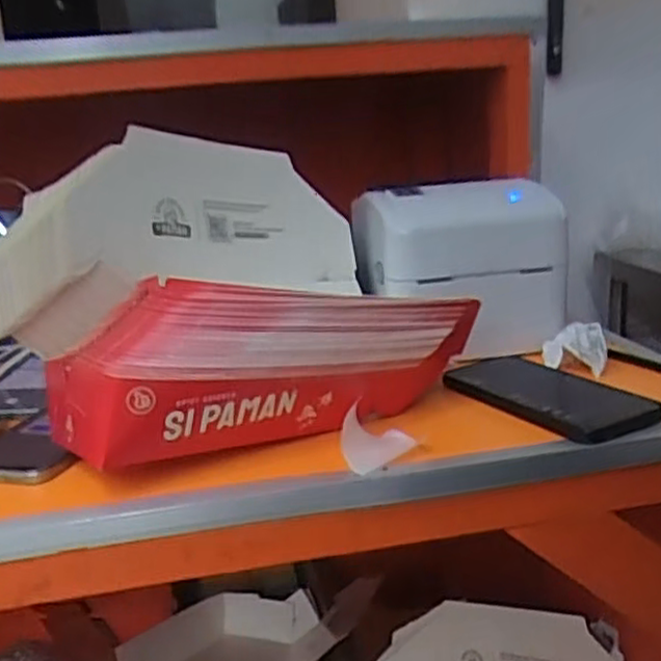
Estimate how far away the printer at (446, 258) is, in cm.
74.3
